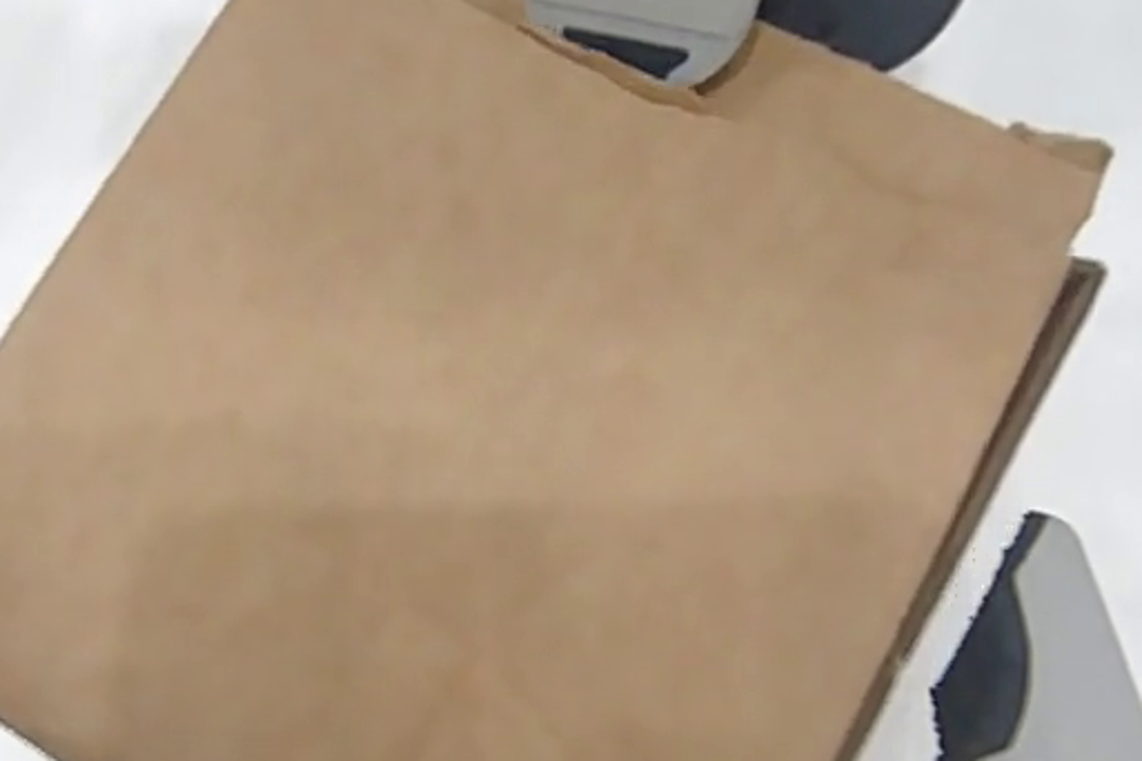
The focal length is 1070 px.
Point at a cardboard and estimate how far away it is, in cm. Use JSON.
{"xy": [473, 479], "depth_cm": 8.5}
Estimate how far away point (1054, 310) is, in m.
0.088
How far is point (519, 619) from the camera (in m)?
0.082
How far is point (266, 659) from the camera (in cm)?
8.2
